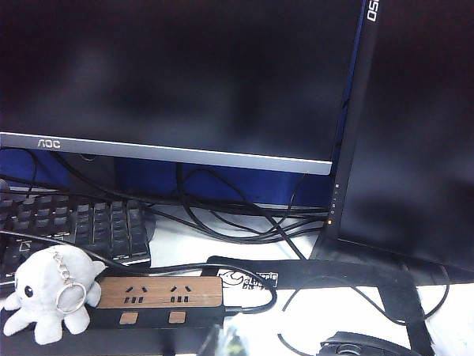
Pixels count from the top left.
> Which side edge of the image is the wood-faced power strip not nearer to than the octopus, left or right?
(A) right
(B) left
B
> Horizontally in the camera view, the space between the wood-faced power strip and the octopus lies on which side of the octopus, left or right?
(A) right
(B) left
A
